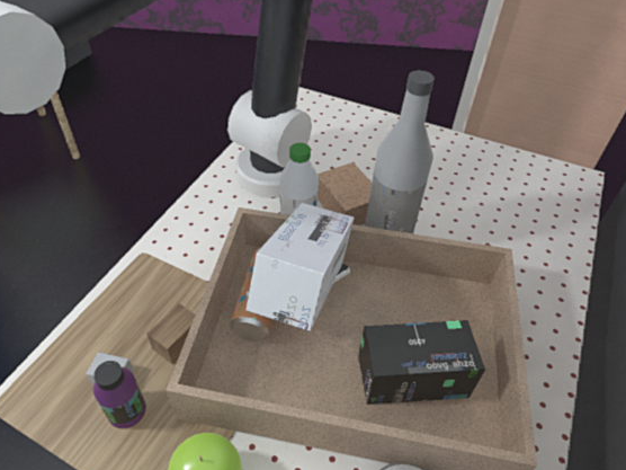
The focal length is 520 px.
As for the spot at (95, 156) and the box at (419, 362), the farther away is the spot at (95, 156).
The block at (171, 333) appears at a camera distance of 67 centimeters.
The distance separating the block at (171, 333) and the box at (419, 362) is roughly 31 centimeters.
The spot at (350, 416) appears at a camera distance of 64 centimeters.
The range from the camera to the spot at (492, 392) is 67 centimeters.
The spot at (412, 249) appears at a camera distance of 77 centimeters.
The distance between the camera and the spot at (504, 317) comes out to 69 centimeters.
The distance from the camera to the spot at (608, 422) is 67 centimeters.
